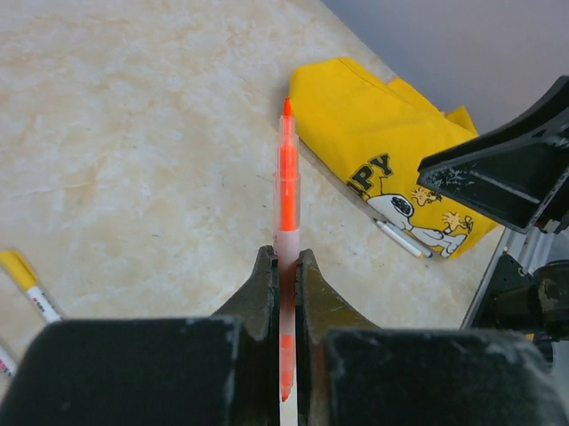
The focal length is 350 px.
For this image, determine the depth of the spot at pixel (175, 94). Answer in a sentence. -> The camera sees the spot at pixel (175, 94) at a depth of 44.8 cm.
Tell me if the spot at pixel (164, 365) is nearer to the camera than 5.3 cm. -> Yes
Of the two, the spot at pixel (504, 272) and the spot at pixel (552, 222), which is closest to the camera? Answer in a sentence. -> For the spot at pixel (504, 272) versus the spot at pixel (552, 222), closer to the camera is the spot at pixel (552, 222).
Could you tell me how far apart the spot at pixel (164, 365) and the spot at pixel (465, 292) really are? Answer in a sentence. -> In the real scene, the spot at pixel (164, 365) and the spot at pixel (465, 292) are separated by 55.0 cm, point to point.
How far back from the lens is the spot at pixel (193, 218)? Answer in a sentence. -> Judging by eye, the spot at pixel (193, 218) is 39.4 cm from the camera.
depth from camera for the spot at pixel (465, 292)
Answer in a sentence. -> The distance from the camera to the spot at pixel (465, 292) is 50.2 cm.
